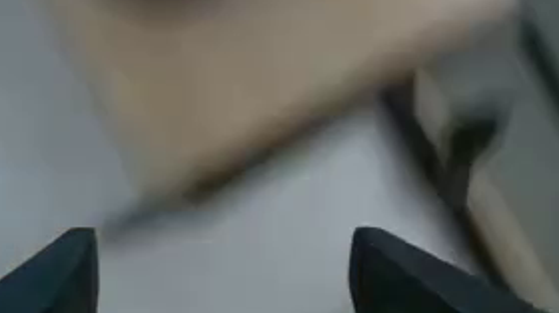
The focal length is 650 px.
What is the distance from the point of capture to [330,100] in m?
0.26

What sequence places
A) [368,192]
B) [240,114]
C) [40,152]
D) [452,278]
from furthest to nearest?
[368,192] > [40,152] > [240,114] > [452,278]

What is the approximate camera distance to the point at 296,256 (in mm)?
406

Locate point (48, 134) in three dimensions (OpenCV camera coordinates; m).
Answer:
(-0.130, -0.013, 0.353)

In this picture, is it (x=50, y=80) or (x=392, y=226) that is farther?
(x=392, y=226)

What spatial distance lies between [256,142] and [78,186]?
153 millimetres

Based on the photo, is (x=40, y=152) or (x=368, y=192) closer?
(x=40, y=152)

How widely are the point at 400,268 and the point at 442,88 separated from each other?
0.40 meters

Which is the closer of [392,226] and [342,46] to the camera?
[342,46]

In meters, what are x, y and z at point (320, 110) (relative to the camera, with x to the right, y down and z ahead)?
(0.015, -0.018, 0.261)

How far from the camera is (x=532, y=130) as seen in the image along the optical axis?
5.154ft

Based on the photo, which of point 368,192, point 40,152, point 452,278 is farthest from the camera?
point 368,192

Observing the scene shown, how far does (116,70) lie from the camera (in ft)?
0.74

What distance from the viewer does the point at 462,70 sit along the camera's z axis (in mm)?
483

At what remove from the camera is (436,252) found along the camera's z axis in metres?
0.45

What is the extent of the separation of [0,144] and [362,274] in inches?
11.36

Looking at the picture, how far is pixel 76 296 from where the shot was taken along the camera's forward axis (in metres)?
0.08

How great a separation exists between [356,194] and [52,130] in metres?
0.20

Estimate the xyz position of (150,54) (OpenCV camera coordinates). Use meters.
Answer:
(-0.047, -0.037, 0.232)

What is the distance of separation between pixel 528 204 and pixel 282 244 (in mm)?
1249

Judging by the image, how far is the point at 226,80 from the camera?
242 millimetres

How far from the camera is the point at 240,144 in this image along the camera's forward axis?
0.24 metres

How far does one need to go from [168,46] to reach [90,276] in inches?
6.11
